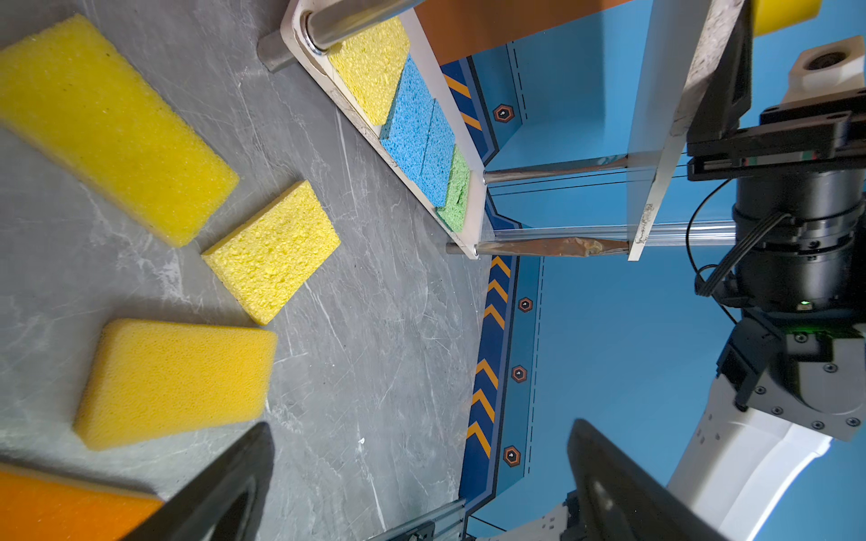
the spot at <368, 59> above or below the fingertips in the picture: above
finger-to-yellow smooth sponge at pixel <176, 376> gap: 8 inches
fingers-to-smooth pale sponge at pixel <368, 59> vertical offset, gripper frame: 5 inches up
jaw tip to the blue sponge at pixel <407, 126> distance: 13 inches
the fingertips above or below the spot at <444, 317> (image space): below
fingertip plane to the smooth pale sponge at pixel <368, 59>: 11 inches
